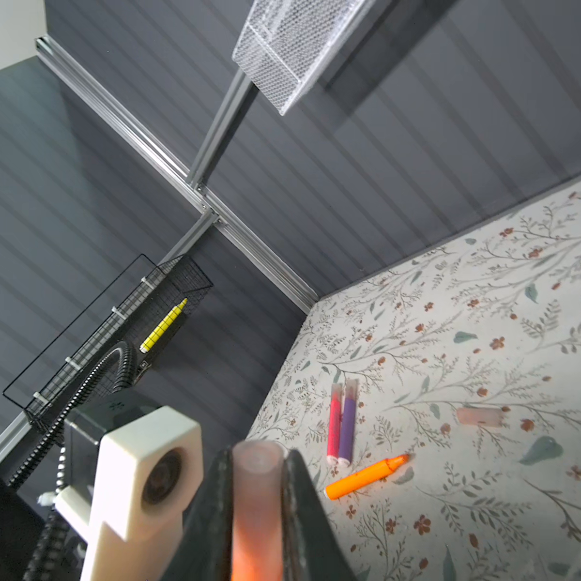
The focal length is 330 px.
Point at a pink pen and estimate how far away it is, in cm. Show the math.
Position in the image: (336, 386)
Edge pixels: (331, 465), (337, 383)
Span in the image = √((337 - 331)² + (465 - 383)²) = 82 px
True span ≈ 12.5 cm
Depth = focal length × true span / span in the image = 330 × 12.5 / 82 = 50.3 cm
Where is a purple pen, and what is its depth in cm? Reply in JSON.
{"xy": [345, 446], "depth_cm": 43.9}
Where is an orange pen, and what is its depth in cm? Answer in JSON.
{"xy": [384, 466], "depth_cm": 36.7}
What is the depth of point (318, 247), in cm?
82.9
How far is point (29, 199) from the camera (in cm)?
70.3
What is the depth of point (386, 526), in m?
0.33
